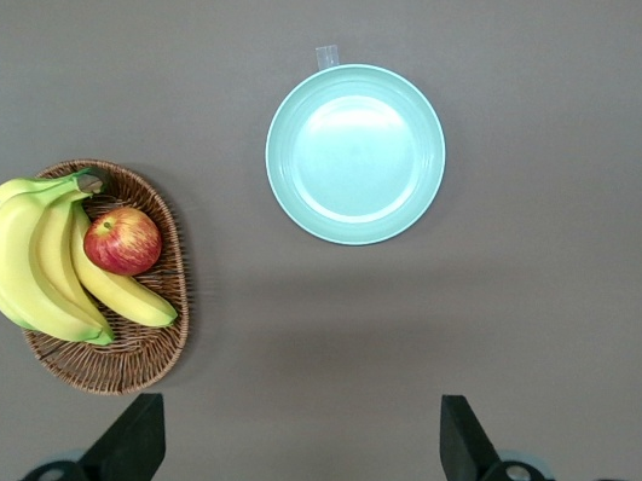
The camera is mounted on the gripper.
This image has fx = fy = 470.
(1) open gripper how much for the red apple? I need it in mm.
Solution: Around 72 millimetres
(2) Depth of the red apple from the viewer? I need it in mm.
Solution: Around 494 millimetres
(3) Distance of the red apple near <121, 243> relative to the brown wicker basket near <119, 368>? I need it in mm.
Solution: Around 178 millimetres
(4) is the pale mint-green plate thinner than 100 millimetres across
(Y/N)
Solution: N
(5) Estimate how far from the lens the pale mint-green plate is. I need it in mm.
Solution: Around 535 millimetres
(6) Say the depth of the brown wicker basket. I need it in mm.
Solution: Around 572 millimetres
